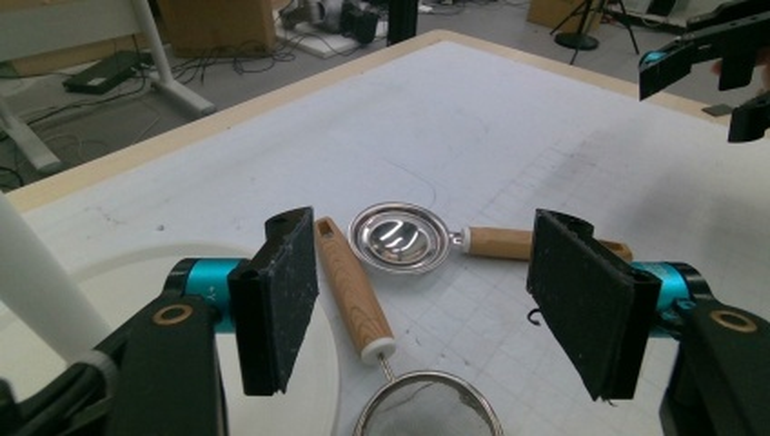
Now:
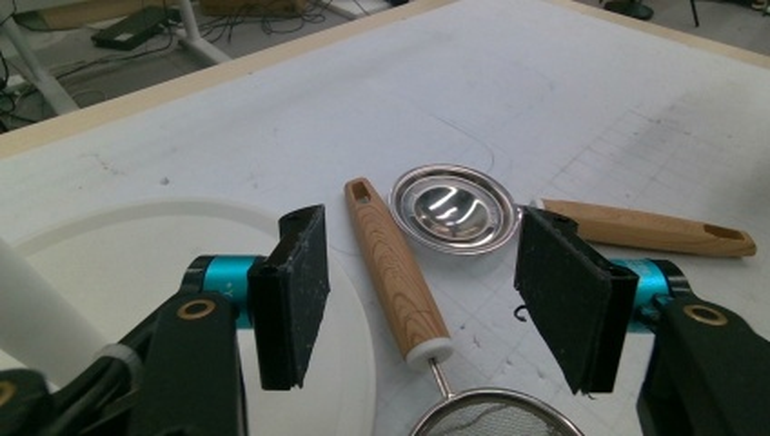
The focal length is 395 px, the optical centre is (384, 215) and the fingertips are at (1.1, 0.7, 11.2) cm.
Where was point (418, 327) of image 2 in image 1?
[368, 331]
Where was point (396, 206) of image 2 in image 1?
[354, 239]
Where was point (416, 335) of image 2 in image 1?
[367, 337]
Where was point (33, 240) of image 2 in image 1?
[52, 283]
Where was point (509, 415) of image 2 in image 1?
[436, 389]
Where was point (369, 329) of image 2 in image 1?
[334, 340]
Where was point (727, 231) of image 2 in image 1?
[612, 244]
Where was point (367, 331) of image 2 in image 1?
[333, 342]
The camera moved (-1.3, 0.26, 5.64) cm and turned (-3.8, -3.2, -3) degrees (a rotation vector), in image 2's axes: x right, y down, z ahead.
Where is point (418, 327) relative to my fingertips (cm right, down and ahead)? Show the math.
In image 1: (368, 331)
Lens distortion: small
Without the rotation = (368, 331) rotated by (3.8, 3.2, 3) degrees = (385, 303)
Disparity in x = 385 − 418 = -33 px
Pixels from centre = 385 − 384 = 1 px
Depth = (focal length × move right − pixels from centre × move ahead) / disparity = (395 × (-1.3) − 1 × 5.64) / (-33) = (-513.5 − 5.64) / (-33) = -519.14 / (-33) = 15.7 cm
Right of the camera = (x − centre x) × depth / focal length = (418 − 384) × 15.7 / 395 = 1.4 cm
Down from the camera = (y − centre y) × depth / focal length = (327 − 215) × 15.7 / 395 = 4.5 cm
Offset = (right, down, depth) − fingertips = (1.4, 4.5, 15.7) − (1.1, 0.7, 11.2) = (0.3, 3.8, 4.5) cm
Between the fingers? no
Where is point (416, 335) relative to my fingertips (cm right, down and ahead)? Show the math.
In image 1: (367, 337)
Lens distortion: small
Without the rotation = (367, 337) rotated by (3.8, 3.2, 3) degrees = (384, 308)
Disparity in x = 384 − 416 = -32 px
Pixels from centre = 384 − 384 = 0 px
Depth = (focal length × move right − pixels from centre × move ahead) / disparity = (395 × (-1.3) − 0 × 5.64) / (-32) = (-513.5 − 0) / (-32) = -513.5 / (-32) = 16.0 cm
Right of the camera = (x − centre x) × depth / focal length = (416 − 384) × 16.0 / 395 = 1.3 cm
Down from the camera = (y − centre y) × depth / focal length = (335 − 215) × 16.0 / 395 = 4.9 cm
Offset = (right, down, depth) − fingertips = (1.3, 4.9, 16.0) − (1.1, 0.7, 11.2) = (0.2, 4.2, 4.8) cm
Between the fingers? no
